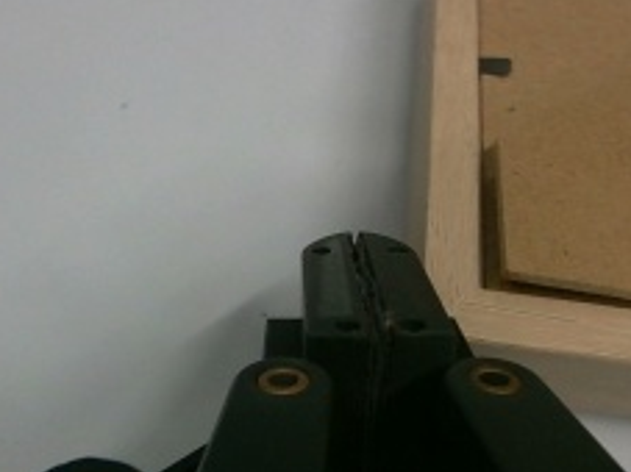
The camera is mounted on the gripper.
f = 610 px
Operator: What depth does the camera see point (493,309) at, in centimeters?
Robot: 9.1 cm
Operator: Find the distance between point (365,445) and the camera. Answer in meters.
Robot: 0.076 m
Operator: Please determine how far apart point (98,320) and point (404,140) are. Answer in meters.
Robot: 0.083 m
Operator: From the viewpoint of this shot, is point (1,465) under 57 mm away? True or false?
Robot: False
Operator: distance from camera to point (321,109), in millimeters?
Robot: 155 mm
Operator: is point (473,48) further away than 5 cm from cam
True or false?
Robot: True
